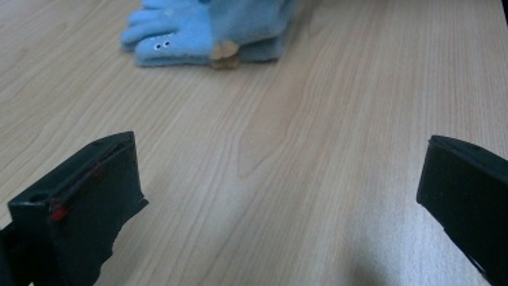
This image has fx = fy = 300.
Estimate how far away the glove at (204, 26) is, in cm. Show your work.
Actual span ≈ 12.5 cm
Edge pixels: (122, 31), (290, 21)
Span in the image = √((290 - 122)² + (31 - 21)²) = 168 px
Depth = focal length × actual span / span in the image = 300 × 12.5 / 168 = 22.3 cm
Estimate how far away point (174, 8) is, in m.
0.23
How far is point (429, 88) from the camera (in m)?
0.17
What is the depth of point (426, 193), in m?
0.09
